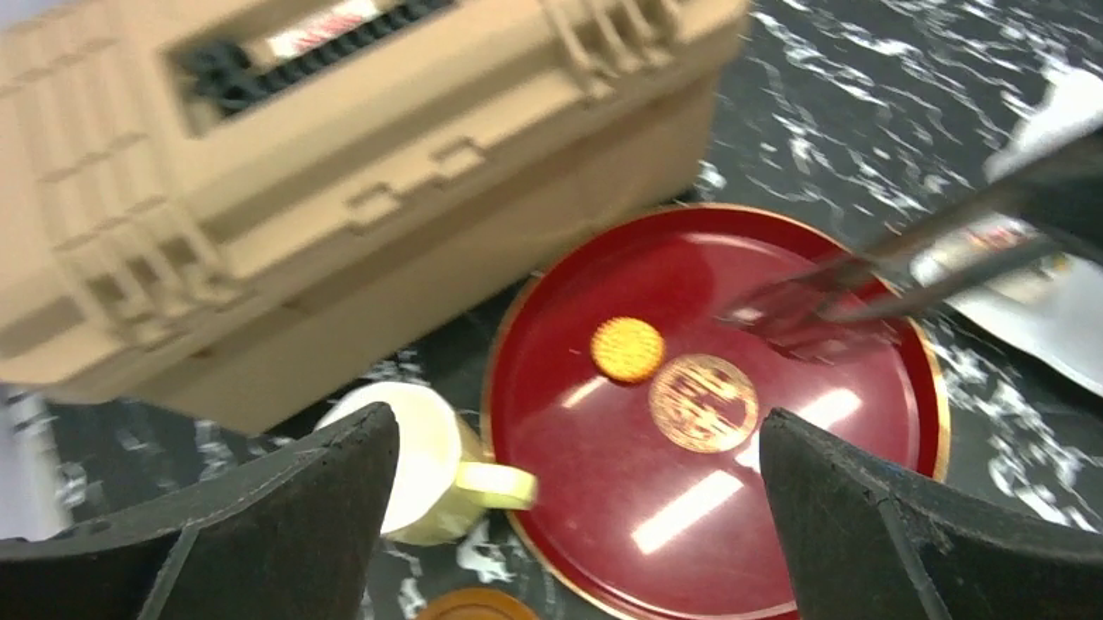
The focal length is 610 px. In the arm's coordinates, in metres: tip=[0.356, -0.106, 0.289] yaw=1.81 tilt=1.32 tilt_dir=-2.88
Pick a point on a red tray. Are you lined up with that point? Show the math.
Red tray: at (648, 529)
Going straight down, the gripper lands at: (627, 548)
Gap right in the image: about 0.014 m
Gap up in the image: about 0.012 m
Image right, in the arm's axes = (cos(yaw), sin(yaw)) = (cos(1.81), sin(1.81)) = (-0.237, 0.972)
Image up, in the arm's axes = (-sin(yaw), cos(yaw)) = (-0.972, -0.237)
Move = gap right * image right + gap up * image up = 0.014 * (-0.237, 0.972) + 0.012 * (-0.972, -0.237) = (-0.015, 0.011) m
Target = tip + move = (0.356, -0.106) + (-0.015, 0.011) = (0.341, -0.095) m
Distance to move = sqrt((-0.015)^2 + 0.011^2) = 0.019 m
Lined up (within 0.02 m)? 0.019 < 0.02, so yes
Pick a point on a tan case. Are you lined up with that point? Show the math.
Tan case: at (238, 250)
Going straight down, the gripper lands at: (627, 548)
Gap right in the image: about -0.178 m
Gap up in the image: about 0.120 m
Image right, in the arm's axes = (cos(yaw), sin(yaw)) = (cos(1.81), sin(1.81)) = (-0.237, 0.972)
Image up, in the arm's axes = (-sin(yaw), cos(yaw)) = (-0.972, -0.237)
Move = gap right * image right + gap up * image up = -0.178 * (-0.237, 0.972) + 0.120 * (-0.972, -0.237) = (-0.074, -0.201) m
Target = tip + move = (0.356, -0.106) + (-0.074, -0.201) = (0.282, -0.307) m
Distance to move = sqrt((-0.074)^2 + (-0.201)^2) = 0.214 m
Lined up (within 0.02 m)? 0.214 >= 0.02, so no
